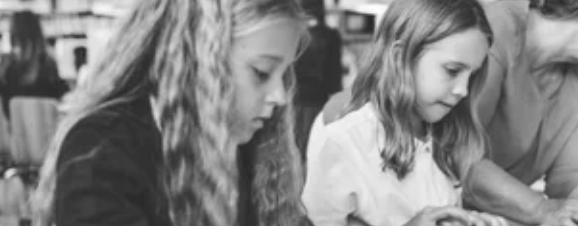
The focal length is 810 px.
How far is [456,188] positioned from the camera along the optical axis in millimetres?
1561

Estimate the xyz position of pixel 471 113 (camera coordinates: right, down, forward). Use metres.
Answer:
(0.35, 0.00, 1.54)

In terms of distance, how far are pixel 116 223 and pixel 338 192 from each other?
63 cm

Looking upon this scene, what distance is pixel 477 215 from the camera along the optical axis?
124 centimetres

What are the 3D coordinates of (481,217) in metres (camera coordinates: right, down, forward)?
(0.30, 0.16, 1.24)

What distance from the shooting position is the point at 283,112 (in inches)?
46.6

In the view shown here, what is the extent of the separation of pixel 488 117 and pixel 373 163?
44 cm

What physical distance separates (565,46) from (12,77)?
11.7 feet

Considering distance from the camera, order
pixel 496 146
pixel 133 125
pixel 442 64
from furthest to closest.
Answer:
pixel 496 146, pixel 442 64, pixel 133 125

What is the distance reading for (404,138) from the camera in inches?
56.6

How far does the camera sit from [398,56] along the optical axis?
145 cm

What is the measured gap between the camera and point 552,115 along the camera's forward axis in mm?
1852

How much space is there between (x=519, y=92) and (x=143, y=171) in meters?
1.11

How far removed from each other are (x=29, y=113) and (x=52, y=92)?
961mm

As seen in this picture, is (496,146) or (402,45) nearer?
(402,45)

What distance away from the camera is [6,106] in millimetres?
4623

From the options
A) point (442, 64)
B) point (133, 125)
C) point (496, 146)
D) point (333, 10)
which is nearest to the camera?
point (133, 125)

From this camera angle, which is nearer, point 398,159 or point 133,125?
point 133,125

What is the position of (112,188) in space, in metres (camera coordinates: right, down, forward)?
(-0.18, 0.08, 0.87)

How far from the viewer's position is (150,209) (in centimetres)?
92

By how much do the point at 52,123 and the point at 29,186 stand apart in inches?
23.9

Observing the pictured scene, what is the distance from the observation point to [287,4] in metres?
1.00

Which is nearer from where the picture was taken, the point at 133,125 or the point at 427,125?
the point at 133,125
